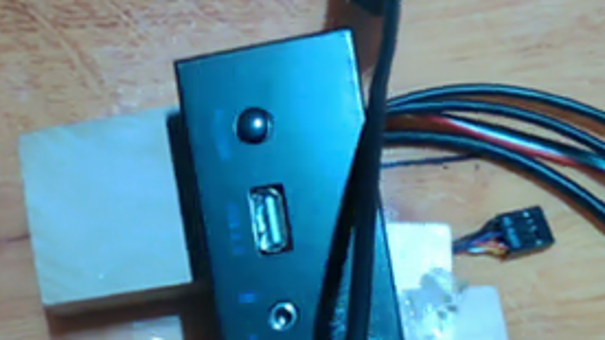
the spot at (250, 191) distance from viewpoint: 0.235 m.
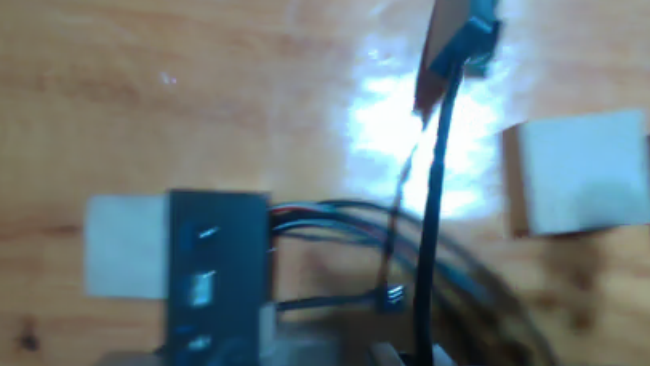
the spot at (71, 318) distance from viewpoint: 0.380 m.
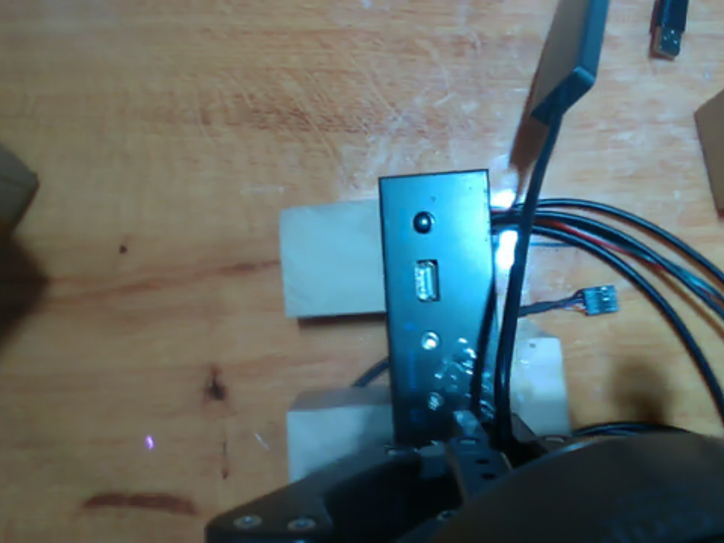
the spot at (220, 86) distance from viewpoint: 0.358 m.
